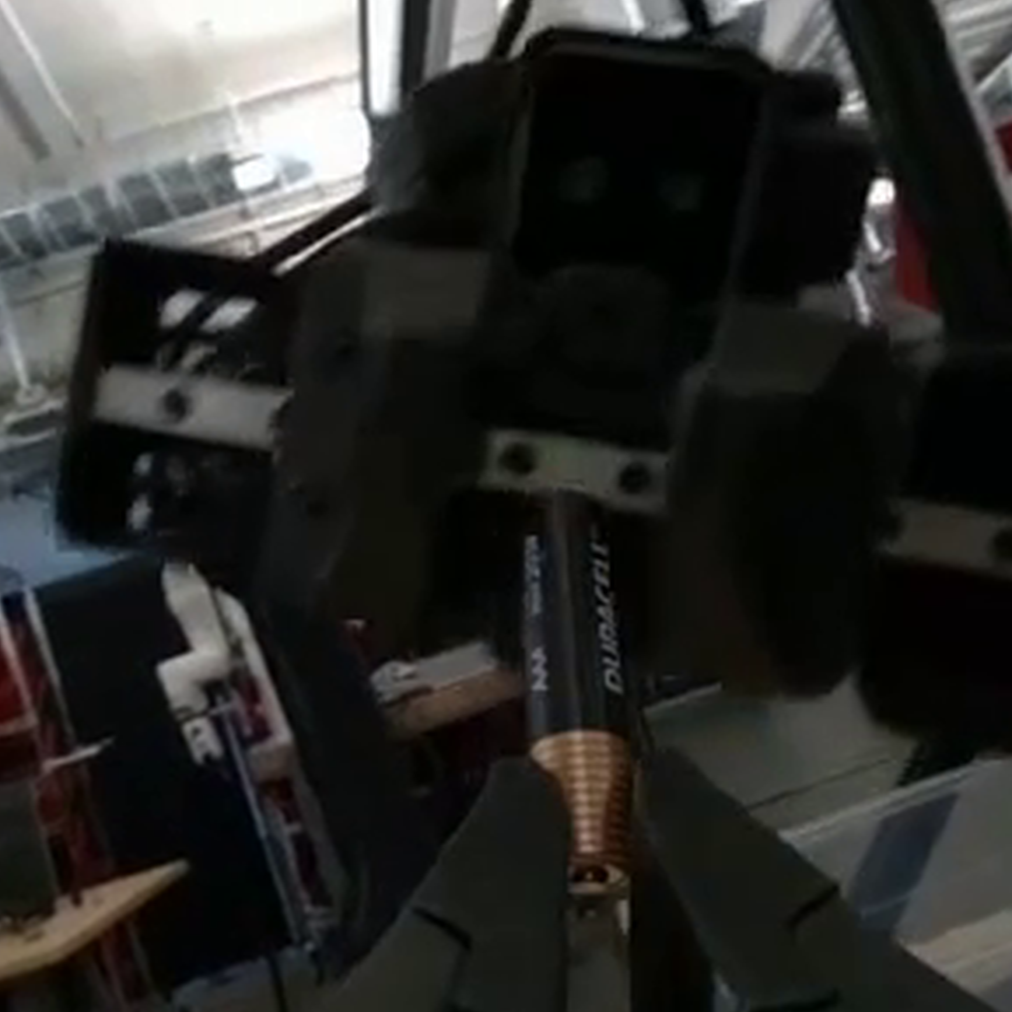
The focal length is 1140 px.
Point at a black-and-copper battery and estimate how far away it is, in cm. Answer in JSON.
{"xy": [586, 621], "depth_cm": 11.9}
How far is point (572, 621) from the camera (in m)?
0.118
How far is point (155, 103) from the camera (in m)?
3.461
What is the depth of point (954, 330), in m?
0.531
